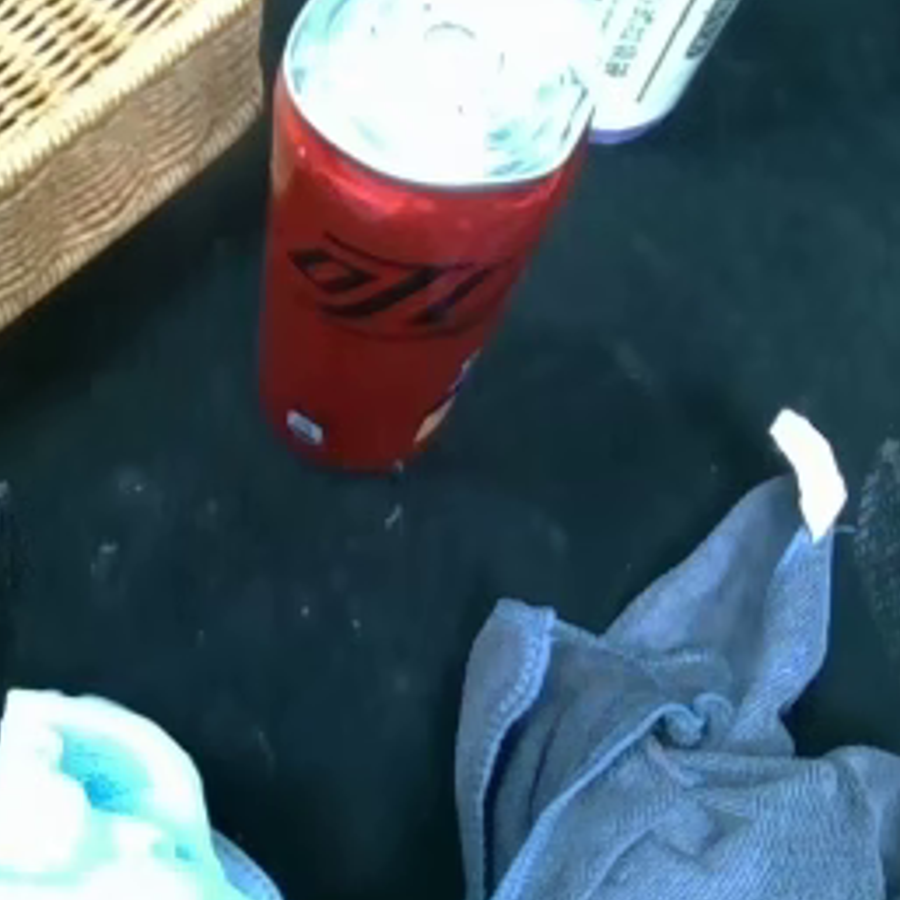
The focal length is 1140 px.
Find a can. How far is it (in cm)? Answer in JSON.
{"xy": [428, 110], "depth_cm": 19.1}
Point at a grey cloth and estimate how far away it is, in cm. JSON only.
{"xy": [716, 880], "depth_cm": 26.0}
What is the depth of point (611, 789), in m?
0.266
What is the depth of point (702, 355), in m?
0.347
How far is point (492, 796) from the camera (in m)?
0.287
